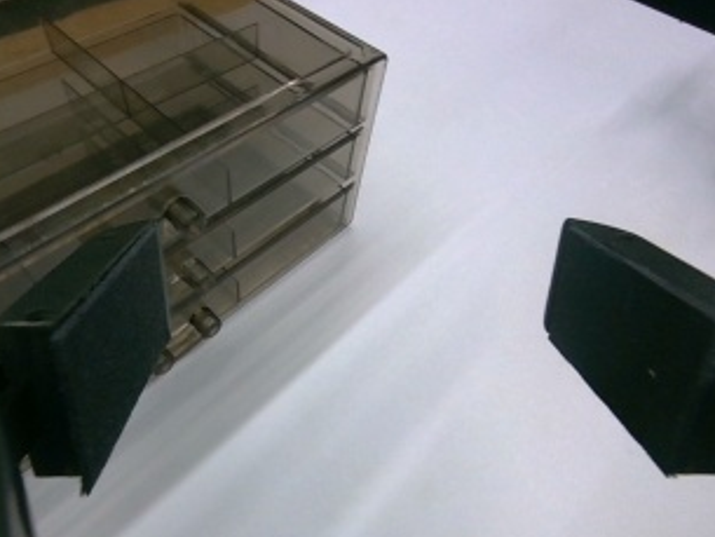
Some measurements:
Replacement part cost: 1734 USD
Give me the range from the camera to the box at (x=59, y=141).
23.6 centimetres from the camera.
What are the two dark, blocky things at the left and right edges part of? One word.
Gripper
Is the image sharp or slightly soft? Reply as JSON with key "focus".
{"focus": "slightly soft"}
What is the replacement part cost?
The replacement part costs 1734 USD.
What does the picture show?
A robot gripper's two dark fingers are open above a white surface, with a translucent smoky plastic drawer unit at the upper left.
